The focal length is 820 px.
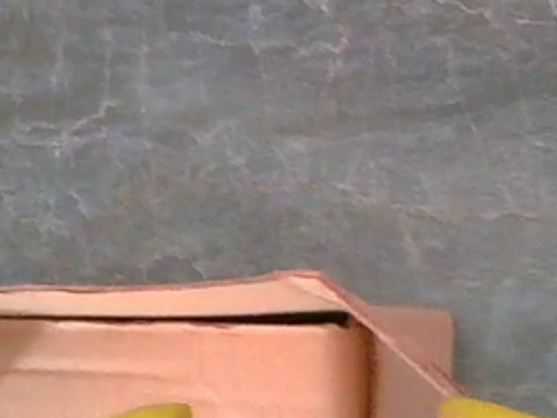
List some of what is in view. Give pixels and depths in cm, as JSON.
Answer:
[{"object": "box", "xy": [55, 398], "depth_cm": 16.0}]

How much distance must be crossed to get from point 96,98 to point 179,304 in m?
0.17

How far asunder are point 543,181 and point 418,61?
56 mm

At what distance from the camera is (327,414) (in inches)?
5.47

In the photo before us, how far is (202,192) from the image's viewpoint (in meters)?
0.28

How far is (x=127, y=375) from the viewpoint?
0.15 meters

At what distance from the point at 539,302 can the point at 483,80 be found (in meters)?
0.07

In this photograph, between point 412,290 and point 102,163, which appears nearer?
point 412,290

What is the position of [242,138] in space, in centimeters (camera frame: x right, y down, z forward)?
(-1.2, -2.4, 27.6)

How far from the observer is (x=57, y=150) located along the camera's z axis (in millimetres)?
298

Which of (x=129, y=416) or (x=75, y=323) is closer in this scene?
(x=129, y=416)

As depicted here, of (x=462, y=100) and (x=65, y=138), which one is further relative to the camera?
(x=65, y=138)

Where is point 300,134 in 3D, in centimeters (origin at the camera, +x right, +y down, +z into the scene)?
(0.7, -2.5, 27.0)

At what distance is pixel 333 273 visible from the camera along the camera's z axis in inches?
10.18

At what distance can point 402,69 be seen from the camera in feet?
0.86

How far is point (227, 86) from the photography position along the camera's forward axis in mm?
282

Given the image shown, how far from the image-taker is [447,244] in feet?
0.82
